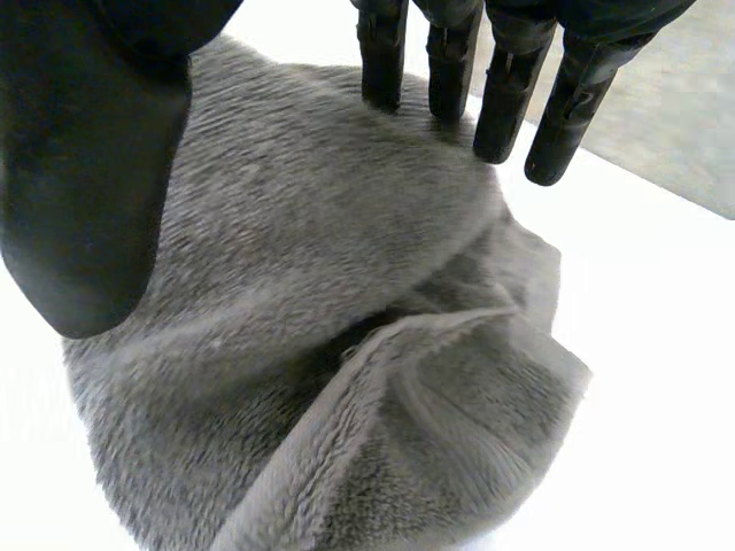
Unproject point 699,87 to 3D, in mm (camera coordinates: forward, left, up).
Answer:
(620, -466, 255)

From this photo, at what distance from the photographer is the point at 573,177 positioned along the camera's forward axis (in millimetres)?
611

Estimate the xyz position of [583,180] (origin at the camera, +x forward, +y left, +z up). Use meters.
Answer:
(0.613, -0.300, 0.124)

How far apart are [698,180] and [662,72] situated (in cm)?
16.8

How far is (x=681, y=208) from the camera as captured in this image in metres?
0.60

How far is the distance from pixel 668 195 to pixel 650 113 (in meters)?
0.14

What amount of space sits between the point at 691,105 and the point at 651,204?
0.17 m

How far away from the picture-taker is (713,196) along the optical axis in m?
0.62

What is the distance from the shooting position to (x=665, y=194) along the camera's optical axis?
2.098 ft

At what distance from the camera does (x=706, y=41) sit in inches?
23.90

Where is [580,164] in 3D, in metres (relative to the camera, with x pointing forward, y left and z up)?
(0.666, -0.321, 0.159)

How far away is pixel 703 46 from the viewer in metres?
0.61

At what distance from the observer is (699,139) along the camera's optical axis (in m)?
0.63

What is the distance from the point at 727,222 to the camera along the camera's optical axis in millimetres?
591

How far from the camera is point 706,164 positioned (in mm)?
624
